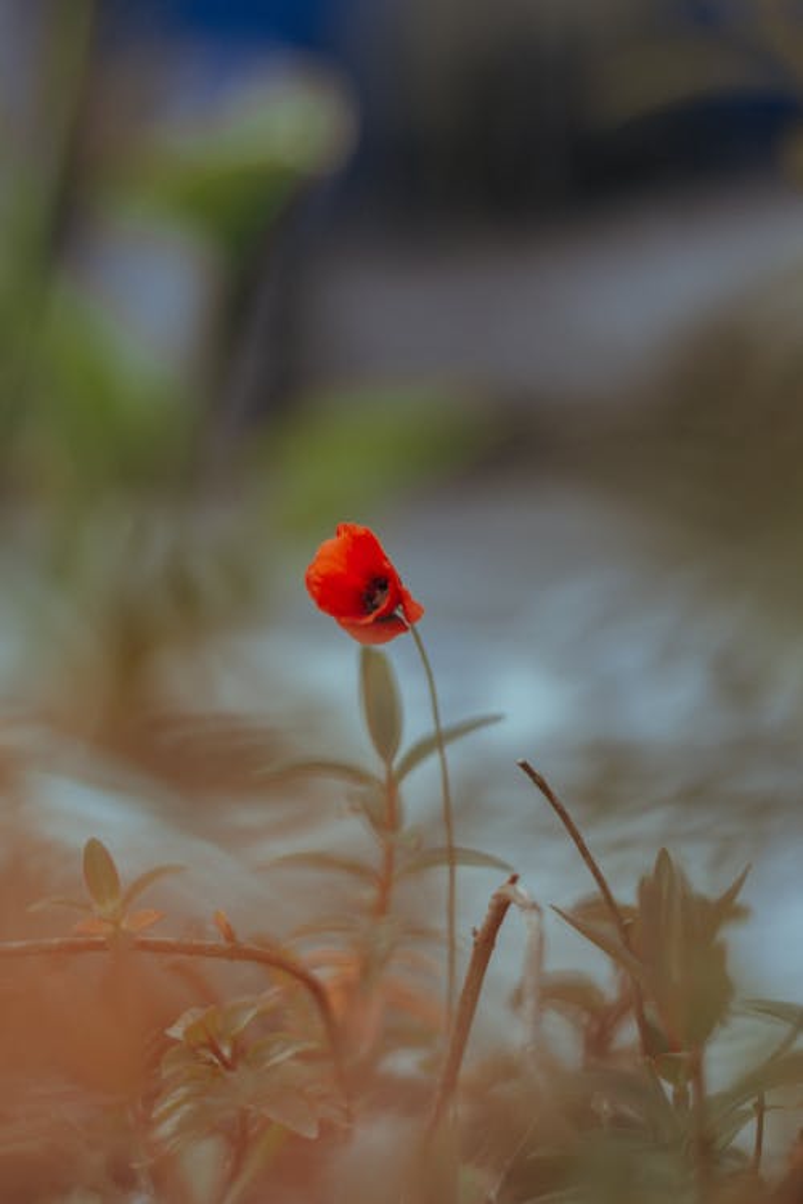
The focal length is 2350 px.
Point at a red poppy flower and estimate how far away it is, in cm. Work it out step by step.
Position in the image: (360, 586)
Endpoints: (326, 540), (397, 634)
Apparent size = √((397 - 326)² + (634 - 540)²) = 118 px
Actual size ≈ 4.3 cm
Distance = focal length × actual size / apparent size = 2350 × 4.3 / 118 = 85.6 cm
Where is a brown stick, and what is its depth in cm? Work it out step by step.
Position in the image: (601, 886)
Endpoints: (527, 761), (646, 1053)
Apparent size = √((646 - 527)² + (1053 - 761)²) = 315 px
Actual size ≈ 10.7 cm
Distance = focal length × actual size / apparent size = 2350 × 10.7 / 315 = 79.8 cm
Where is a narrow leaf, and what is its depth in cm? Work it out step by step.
Position in the image: (322, 771)
Endpoints: (262, 774), (379, 779)
Apparent size = √((379 - 262)² + (779 - 774)²) = 117 px
Actual size ≈ 4.7 cm
Distance = focal length × actual size / apparent size = 2350 × 4.7 / 117 = 94.4 cm
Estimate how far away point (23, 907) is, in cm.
95.2
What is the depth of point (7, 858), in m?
0.983
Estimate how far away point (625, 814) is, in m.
1.106
